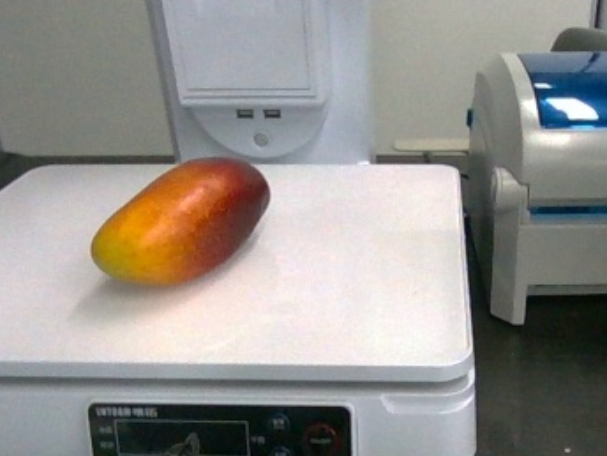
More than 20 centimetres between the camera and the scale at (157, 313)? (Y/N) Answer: Y
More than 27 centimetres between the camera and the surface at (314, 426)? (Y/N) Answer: Y
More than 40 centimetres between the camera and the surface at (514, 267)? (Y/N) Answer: Y
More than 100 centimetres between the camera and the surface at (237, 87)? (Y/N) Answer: N
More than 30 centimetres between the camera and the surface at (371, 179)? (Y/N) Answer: Y
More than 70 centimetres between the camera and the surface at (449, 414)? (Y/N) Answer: N
